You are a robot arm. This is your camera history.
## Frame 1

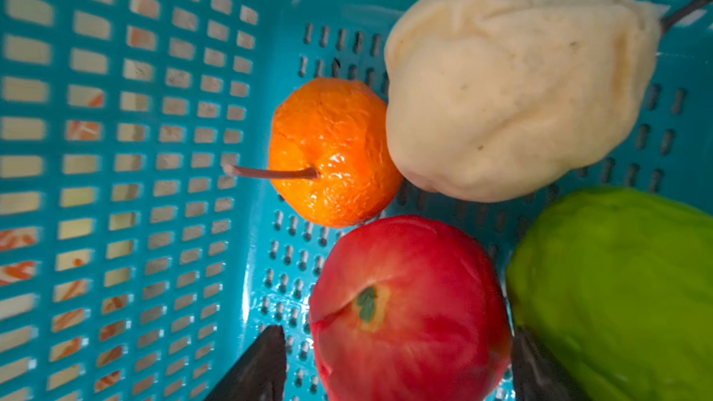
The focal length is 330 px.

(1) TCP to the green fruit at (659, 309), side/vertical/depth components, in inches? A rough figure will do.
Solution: right by 2 inches, up by 1 inch, back by 0 inches
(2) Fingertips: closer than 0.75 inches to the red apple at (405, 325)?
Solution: yep
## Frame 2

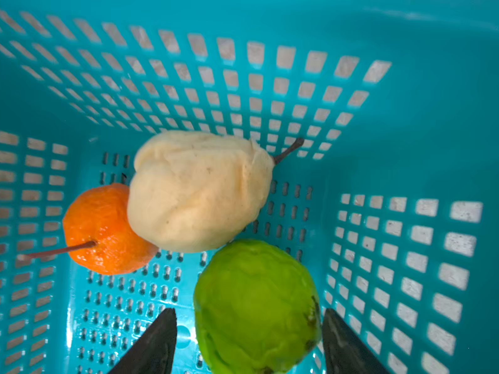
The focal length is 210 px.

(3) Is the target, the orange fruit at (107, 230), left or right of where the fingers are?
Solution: left
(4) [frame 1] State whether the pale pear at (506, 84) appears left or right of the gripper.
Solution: right
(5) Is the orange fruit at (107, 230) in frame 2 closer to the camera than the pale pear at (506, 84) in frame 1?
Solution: nope
